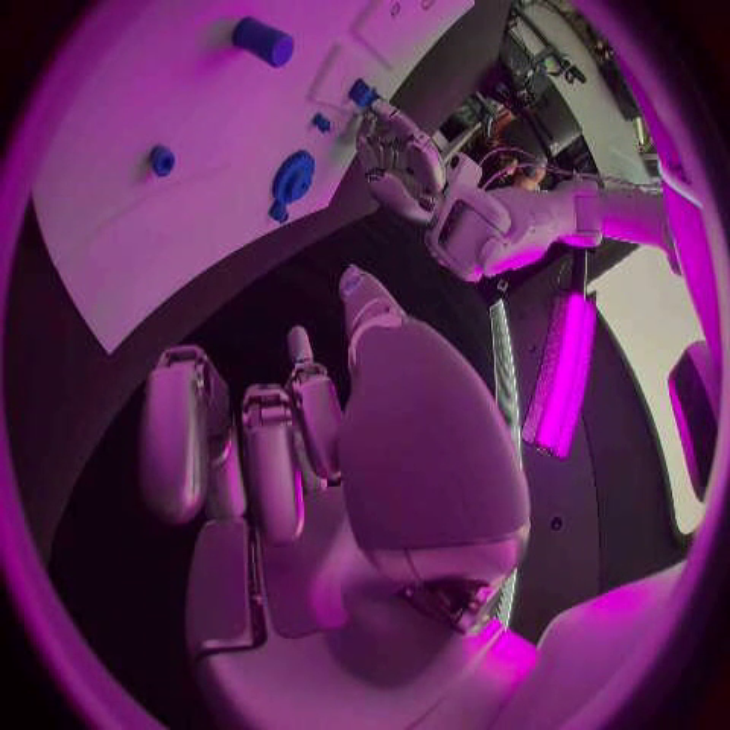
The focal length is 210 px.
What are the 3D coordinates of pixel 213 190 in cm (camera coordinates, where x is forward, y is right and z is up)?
(12.7, -12.8, 12.1)

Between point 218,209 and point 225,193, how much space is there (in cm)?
1.5

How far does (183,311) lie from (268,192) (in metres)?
0.160

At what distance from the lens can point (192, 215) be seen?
0.408ft

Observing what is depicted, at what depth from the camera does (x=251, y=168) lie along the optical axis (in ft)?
0.478

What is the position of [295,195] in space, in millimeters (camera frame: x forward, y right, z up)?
(216, -80, 167)

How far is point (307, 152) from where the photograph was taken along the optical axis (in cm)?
19.1

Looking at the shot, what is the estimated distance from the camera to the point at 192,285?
0.194 m

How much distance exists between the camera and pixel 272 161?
162 millimetres

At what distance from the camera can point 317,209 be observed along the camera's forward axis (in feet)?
1.102

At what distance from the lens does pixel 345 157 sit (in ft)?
0.876

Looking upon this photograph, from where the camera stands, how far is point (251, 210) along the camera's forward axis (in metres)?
0.192

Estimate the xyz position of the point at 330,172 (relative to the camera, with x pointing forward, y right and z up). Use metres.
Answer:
(0.271, -0.047, 0.243)

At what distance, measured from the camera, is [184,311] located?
20.5cm
